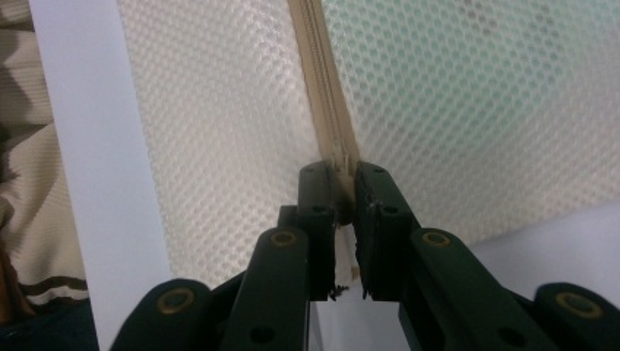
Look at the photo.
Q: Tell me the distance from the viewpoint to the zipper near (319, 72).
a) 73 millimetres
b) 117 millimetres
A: b) 117 millimetres
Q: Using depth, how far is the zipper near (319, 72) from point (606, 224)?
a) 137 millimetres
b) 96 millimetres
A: a) 137 millimetres
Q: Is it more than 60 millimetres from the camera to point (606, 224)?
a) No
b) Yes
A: b) Yes
